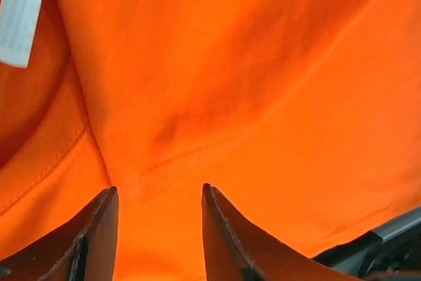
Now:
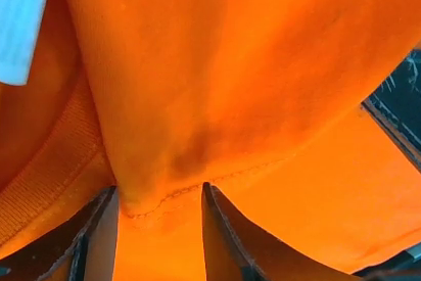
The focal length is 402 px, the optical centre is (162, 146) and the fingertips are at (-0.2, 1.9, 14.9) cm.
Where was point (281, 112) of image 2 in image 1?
[238, 95]
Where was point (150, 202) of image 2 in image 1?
[131, 173]
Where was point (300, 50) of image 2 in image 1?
[251, 42]
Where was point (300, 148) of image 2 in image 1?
[256, 125]
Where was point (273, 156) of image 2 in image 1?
[233, 133]
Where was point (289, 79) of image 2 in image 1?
[244, 66]
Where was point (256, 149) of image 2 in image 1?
[219, 127]
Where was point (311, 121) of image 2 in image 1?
[262, 101]
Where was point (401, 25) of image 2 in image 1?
[329, 20]
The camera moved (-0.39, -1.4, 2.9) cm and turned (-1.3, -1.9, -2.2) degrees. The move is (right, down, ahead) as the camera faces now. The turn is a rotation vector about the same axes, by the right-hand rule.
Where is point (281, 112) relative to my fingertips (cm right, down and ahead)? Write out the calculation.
In image 1: (238, 95)
Lens distortion: small
With the camera's turn undone = (238, 95) rotated by (1.3, 1.9, 2.2) degrees = (254, 89)
Disparity in x = 254 - 281 = -27 px
Pixels from centre = 254 - 162 = 92 px
Depth = (focal length * move right - pixels from centre * move ahead) / disparity = (402 * (-0.39) - 92 * 2.9) / (-27) = (-156.78 - 266.8) / (-27) = -423.58 / (-27) = 15.7 cm
Right of the camera = (x - centre x) * depth / focal length = (281 - 162) * 15.7 / 402 = 4.6 cm
Down from the camera = (y - centre y) * depth / focal length = (112 - 146) * 15.7 / 402 = -1.3 cm
Offset = (right, down, depth) - fingertips = (4.6, -1.3, 15.7) - (-0.2, 1.9, 14.9) = (4.8, -3.2, 0.8) cm
Would the fingertips close on that exact spot? no
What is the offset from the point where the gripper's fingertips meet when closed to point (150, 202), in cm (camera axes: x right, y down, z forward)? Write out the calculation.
In image 1: (131, 173)
Lens distortion: small
With the camera's turn undone = (131, 173) rotated by (1.3, 1.9, 2.2) degrees = (144, 163)
Disparity in y = 163 - 202 = -39 px
Pixels from centre = 163 - 146 = 17 px
Depth = (focal length * move down - pixels from centre * move ahead) / disparity = (402 * (-1.4) - 17 * 2.9) / (-39) = (-562.8 - 49.3) / (-39) = -612.1 / (-39) = 15.7 cm
Right of the camera = (x - centre x) * depth / focal length = (150 - 162) * 15.7 / 402 = -0.5 cm
Down from the camera = (y - centre y) * depth / focal length = (202 - 146) * 15.7 / 402 = 2.2 cm
Offset = (right, down, depth) - fingertips = (-0.5, 2.2, 15.7) - (-0.2, 1.9, 14.9) = (-0.3, 0.3, 0.8) cm
Would the fingertips close on that exact spot? yes
